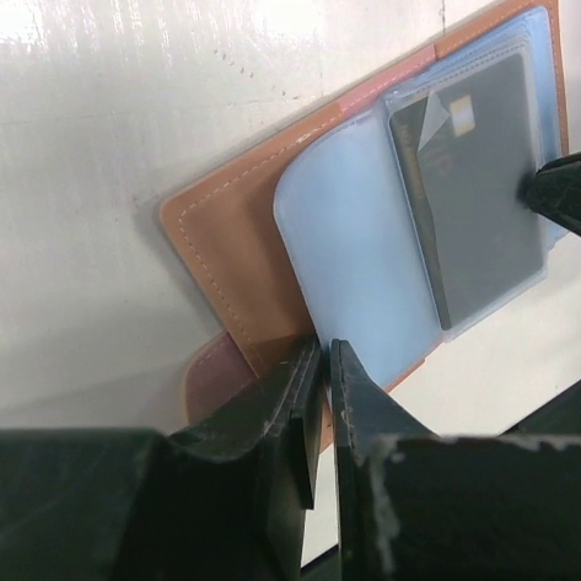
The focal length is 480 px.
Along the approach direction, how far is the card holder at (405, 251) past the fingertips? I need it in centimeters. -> 2.8 centimeters
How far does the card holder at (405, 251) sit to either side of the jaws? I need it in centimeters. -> 2.6 centimeters to the right
